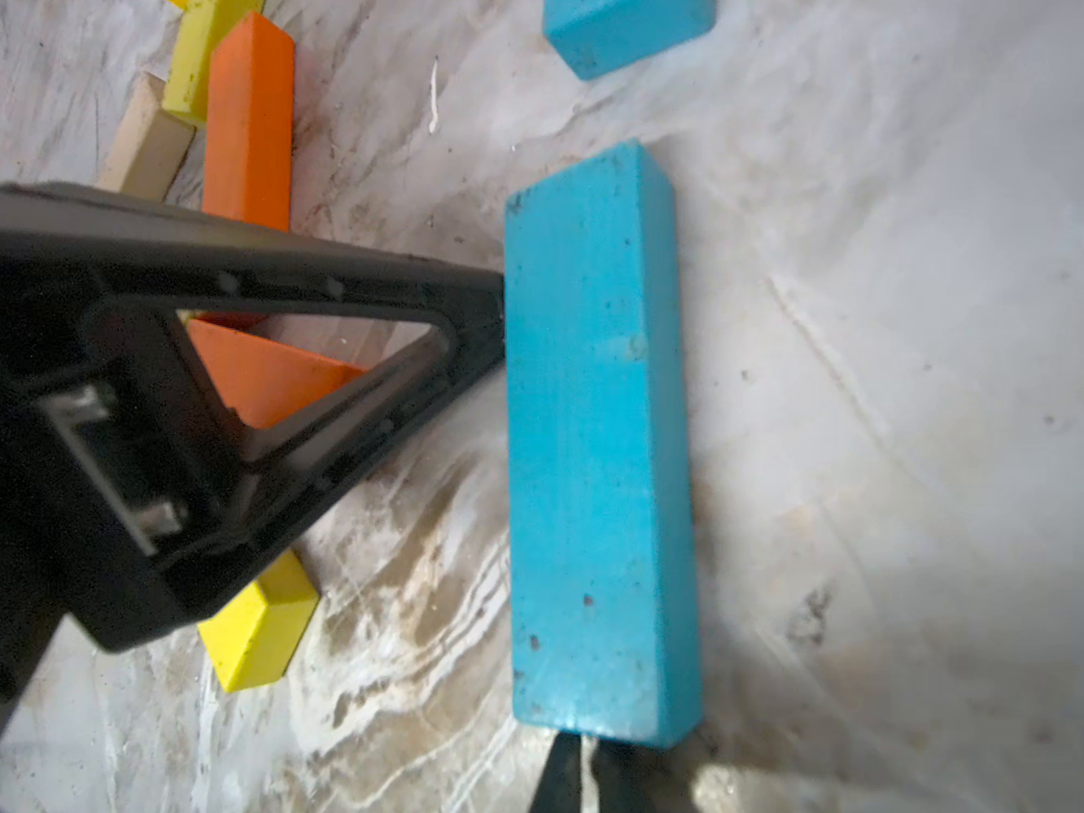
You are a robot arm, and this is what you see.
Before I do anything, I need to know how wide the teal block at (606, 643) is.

3.0 centimetres

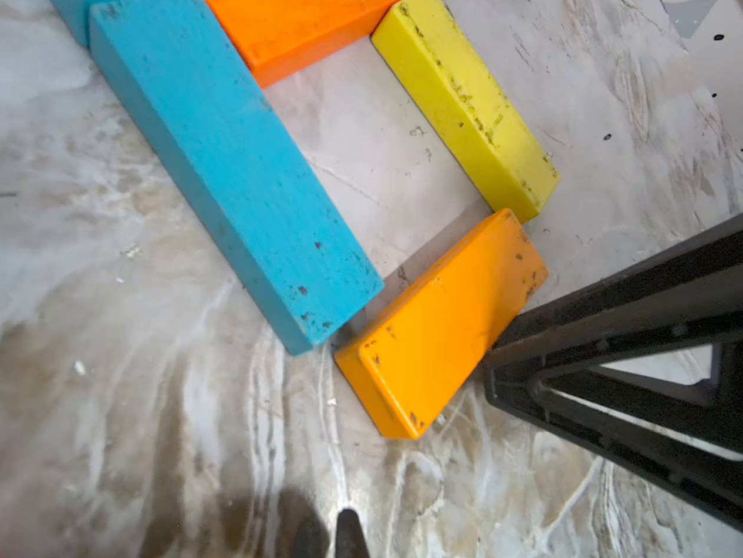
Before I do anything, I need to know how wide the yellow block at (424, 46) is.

3.0 centimetres

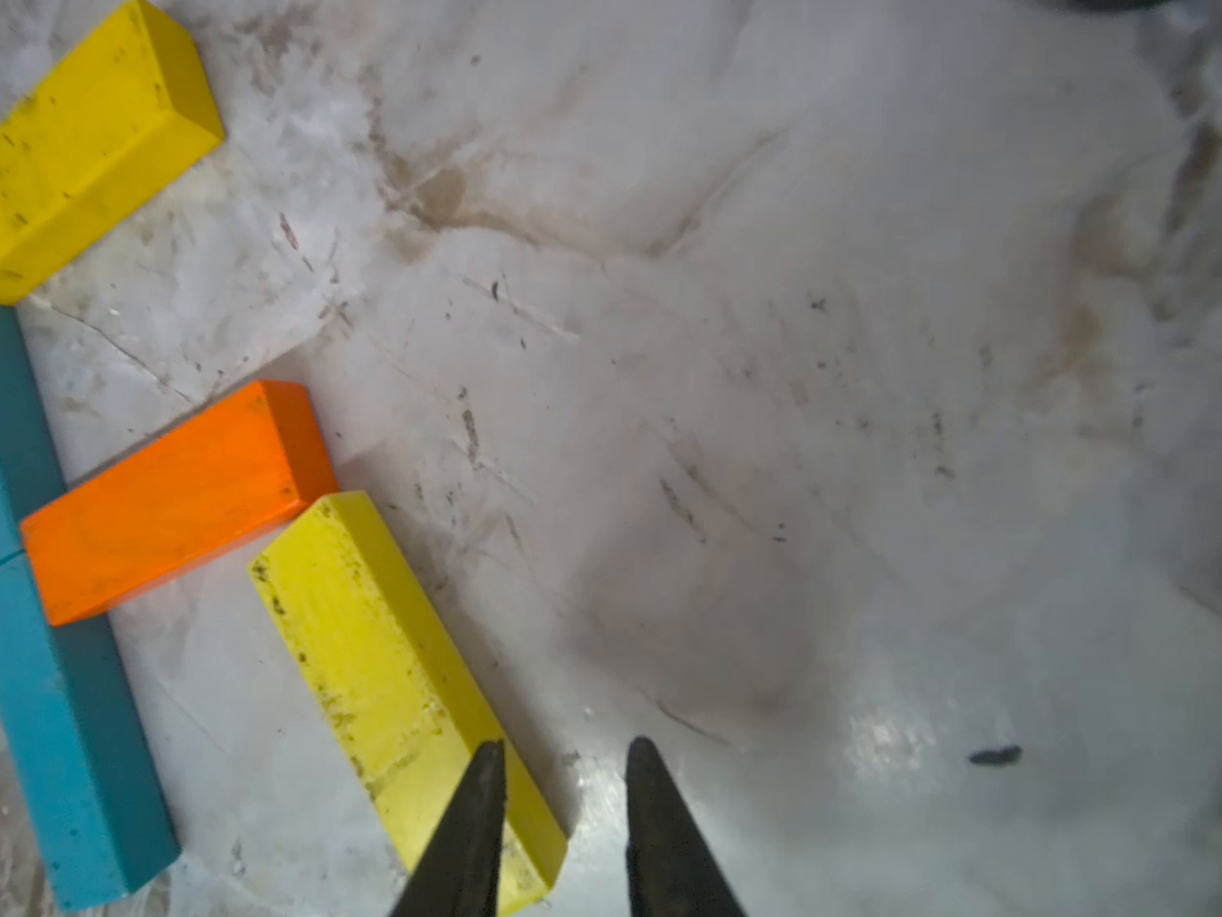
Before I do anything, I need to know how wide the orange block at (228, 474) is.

3.0 centimetres

